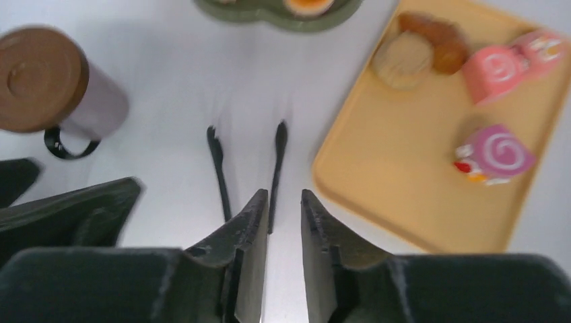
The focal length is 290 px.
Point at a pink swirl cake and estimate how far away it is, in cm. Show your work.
Location: (494, 157)
Opposite edges: (472, 180), (514, 137)
Size in pixels = √((514 − 472)² + (180 − 137)²) = 60 px
True size ≈ 6.0 cm
Distance from the camera = focal length × true size / size in pixels = 290 × 6.0 / 60 = 29.0 cm
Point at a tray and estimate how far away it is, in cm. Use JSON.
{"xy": [385, 174], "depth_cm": 33.3}
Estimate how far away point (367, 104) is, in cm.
35.0
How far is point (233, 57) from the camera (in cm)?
37.2
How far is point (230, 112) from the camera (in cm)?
35.8
